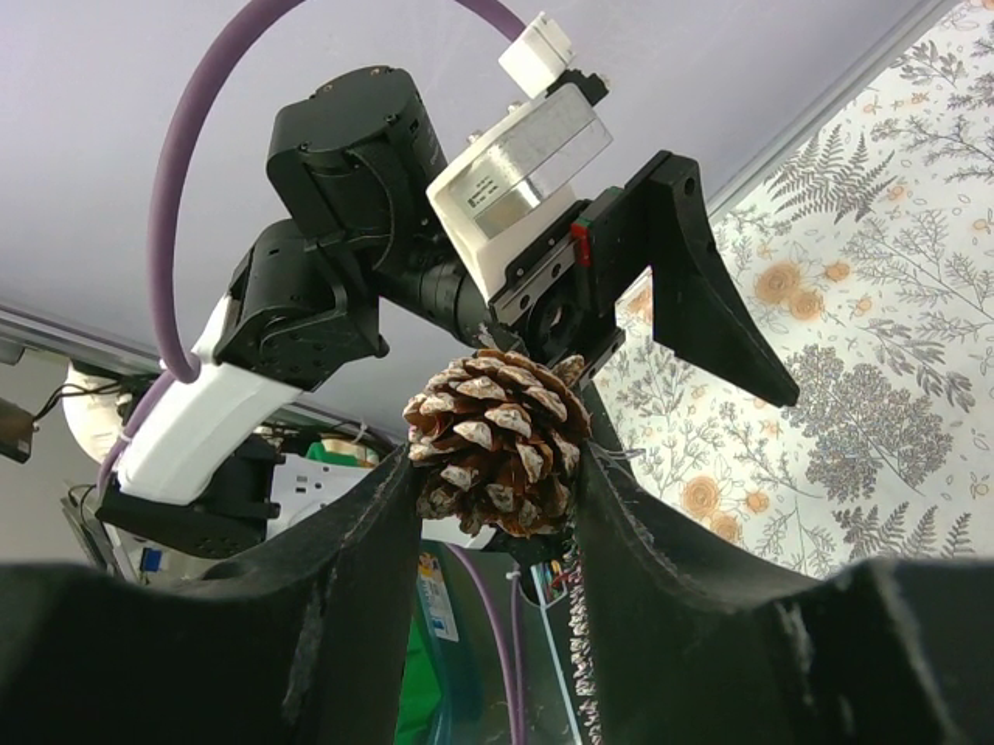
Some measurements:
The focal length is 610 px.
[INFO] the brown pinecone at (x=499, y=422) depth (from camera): 5.2 in.
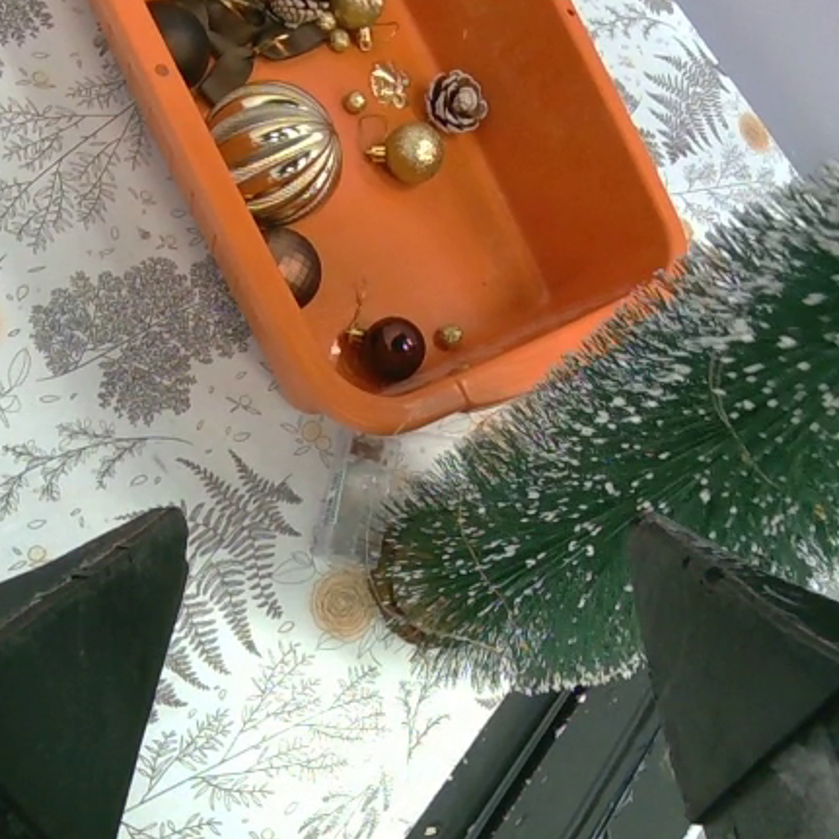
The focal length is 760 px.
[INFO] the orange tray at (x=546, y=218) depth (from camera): 20.5 in.
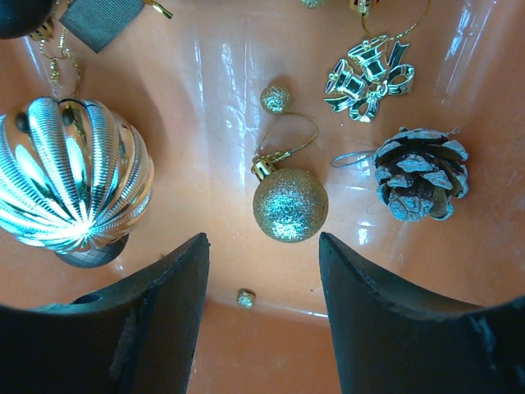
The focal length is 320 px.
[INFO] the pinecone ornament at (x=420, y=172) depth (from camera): 4.9 in.
